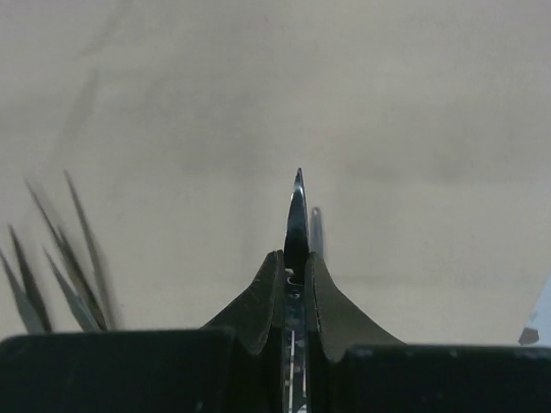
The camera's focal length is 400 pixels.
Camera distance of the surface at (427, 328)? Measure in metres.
about 0.246m
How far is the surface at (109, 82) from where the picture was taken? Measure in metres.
about 0.170m
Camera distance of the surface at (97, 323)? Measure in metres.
about 0.240m
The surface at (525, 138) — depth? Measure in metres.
about 0.181m
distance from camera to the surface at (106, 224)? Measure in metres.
about 0.207m
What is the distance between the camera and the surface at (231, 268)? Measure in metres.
about 0.222m
